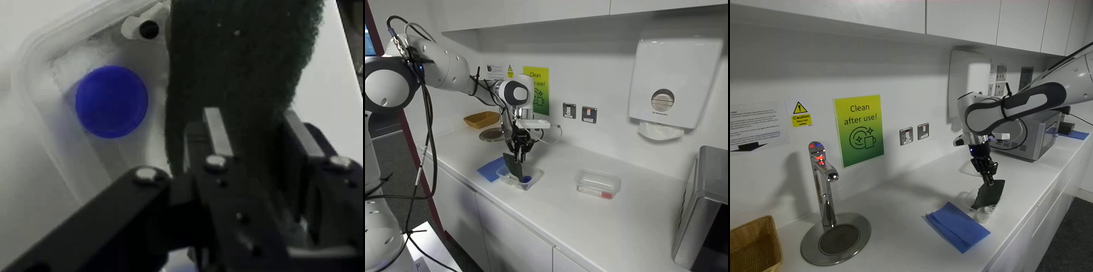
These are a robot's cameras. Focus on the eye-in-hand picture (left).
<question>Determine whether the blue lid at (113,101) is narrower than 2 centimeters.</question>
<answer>No</answer>
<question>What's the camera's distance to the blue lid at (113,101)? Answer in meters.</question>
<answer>0.269 meters</answer>
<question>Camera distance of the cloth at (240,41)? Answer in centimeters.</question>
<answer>17.0 centimeters</answer>
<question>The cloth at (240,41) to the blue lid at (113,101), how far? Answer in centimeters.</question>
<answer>11.5 centimeters</answer>
